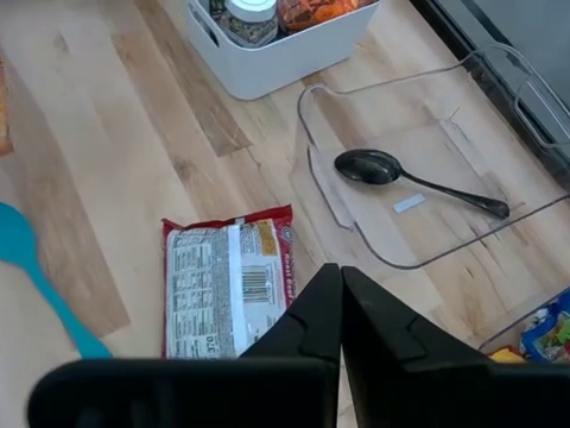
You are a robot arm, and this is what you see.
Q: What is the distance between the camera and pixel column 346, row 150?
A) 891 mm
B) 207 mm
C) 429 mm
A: C) 429 mm
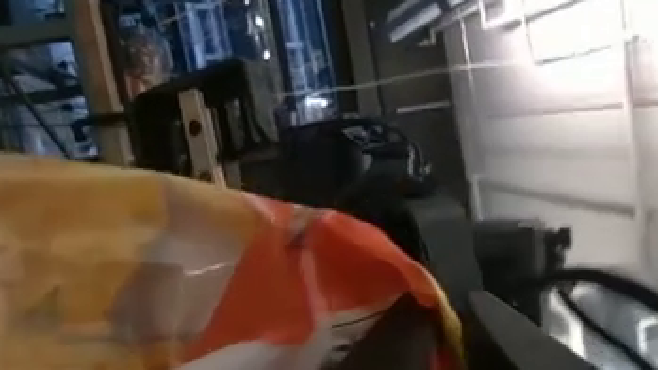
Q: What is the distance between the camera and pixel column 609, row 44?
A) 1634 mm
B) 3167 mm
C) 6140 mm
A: B) 3167 mm
